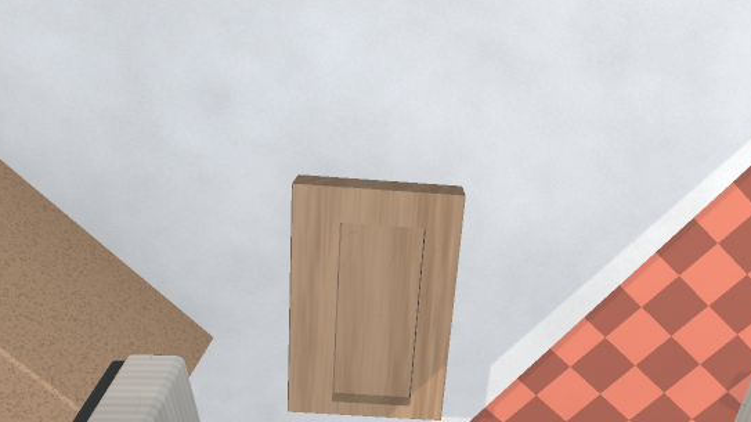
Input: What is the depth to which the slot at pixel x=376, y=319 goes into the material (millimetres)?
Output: 5 mm.
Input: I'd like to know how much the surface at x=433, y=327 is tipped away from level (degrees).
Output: 0 deg.
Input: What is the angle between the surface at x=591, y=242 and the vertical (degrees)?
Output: 90 deg.
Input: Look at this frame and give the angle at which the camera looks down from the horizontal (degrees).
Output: 70 deg.
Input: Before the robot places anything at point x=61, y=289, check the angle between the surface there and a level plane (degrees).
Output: 90 deg.
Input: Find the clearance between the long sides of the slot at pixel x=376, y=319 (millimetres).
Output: 30 mm.
